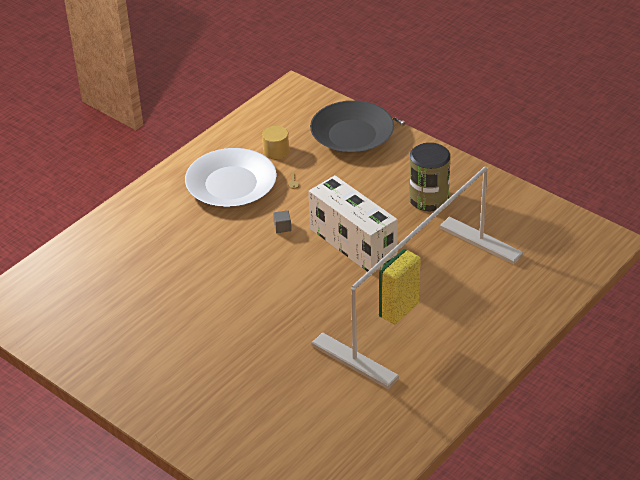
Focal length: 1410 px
[INFO] the cylinder at [275, 142] range from camera: 2.71 metres
[INFO] the can at [429, 176] to the cylinder at [275, 142] dist: 0.33 metres
[INFO] the spot at pixel [187, 171] to the sponge at [399, 286] dist: 0.60 metres
[INFO] range to the can at [429, 176]: 2.55 metres
[INFO] camera depth of the spot at pixel [589, 251]: 2.52 metres
[INFO] measured depth of the spot at pixel [277, 250]: 2.55 metres
